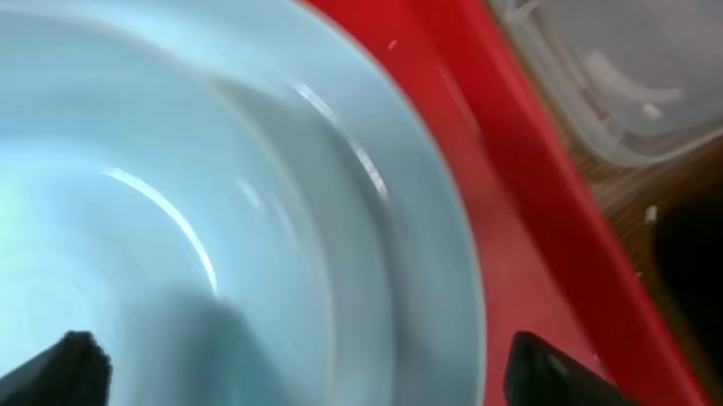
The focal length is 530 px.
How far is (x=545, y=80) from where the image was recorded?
18.7 cm

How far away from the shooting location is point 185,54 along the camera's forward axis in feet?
0.464

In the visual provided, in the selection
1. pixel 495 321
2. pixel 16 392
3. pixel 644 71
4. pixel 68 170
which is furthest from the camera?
pixel 644 71

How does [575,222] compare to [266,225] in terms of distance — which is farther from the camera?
[575,222]

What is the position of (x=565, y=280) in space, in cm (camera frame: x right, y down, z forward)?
(6.3, 2.4, 17.3)

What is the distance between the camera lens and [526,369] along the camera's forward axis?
3.61 inches

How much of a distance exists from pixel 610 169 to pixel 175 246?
0.491 feet

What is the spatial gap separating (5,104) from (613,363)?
0.191 meters

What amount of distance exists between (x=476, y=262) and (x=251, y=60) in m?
0.082

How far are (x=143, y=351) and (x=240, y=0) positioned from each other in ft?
0.309

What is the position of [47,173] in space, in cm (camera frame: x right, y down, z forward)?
(-8.1, -0.7, 12.7)

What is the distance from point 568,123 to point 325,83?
0.302ft

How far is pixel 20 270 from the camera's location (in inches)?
4.73

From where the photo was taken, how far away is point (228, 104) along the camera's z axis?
145mm

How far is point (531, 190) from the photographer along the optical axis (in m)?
0.173

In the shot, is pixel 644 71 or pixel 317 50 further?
pixel 644 71

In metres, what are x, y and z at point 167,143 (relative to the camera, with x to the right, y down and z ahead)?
(-0.053, -0.016, 0.138)

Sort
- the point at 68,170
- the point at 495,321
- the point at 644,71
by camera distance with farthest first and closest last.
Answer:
the point at 644,71
the point at 495,321
the point at 68,170

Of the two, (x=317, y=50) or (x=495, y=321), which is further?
(x=495, y=321)

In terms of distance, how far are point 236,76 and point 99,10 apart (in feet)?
0.133

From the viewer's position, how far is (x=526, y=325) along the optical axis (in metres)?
0.167

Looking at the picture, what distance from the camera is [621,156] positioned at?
0.626 feet

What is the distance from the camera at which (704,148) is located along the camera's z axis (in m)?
0.207
